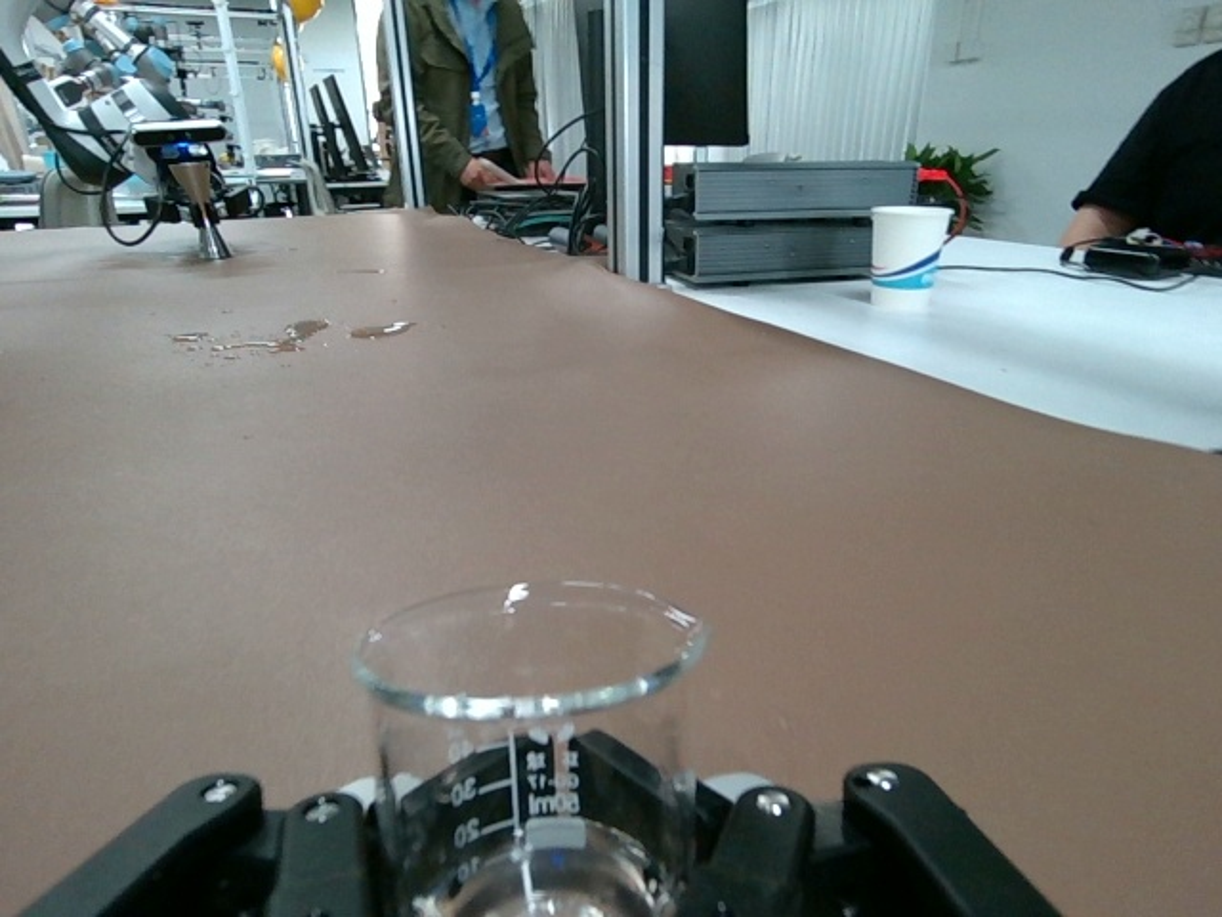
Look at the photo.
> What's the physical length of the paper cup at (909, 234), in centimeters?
Roughly 8.7 centimeters at its longest.
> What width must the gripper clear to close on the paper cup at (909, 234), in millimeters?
Approximately 57 millimeters.
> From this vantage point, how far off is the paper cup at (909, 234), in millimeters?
642 millimeters or so.
